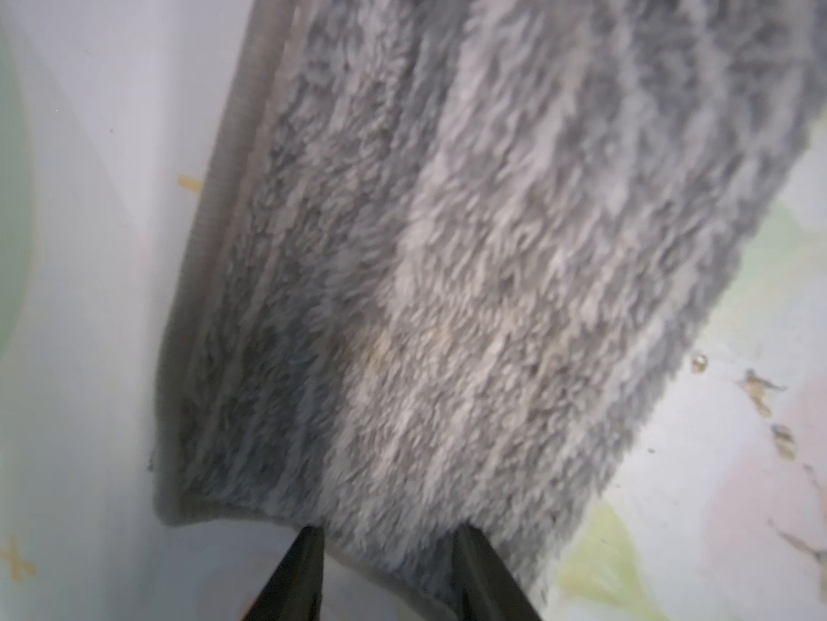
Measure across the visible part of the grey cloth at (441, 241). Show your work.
Actual span ≈ 12.1 cm
Opposite edges: (209, 176), (706, 316)
Apparent span = √((706 - 209)² + (316 - 176)²) = 516 px
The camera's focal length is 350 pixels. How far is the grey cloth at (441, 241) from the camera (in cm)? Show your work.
Distance = focal length · actual span / apparent span = 350 · 12.1 / 516 = 8.2 cm
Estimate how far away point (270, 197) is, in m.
0.088
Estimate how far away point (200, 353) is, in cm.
10.3
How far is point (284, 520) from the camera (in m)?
0.107
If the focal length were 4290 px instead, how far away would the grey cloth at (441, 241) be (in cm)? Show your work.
Distance = focal length · actual span / apparent span = 4290 · 12.1 / 516 = 100.6 cm
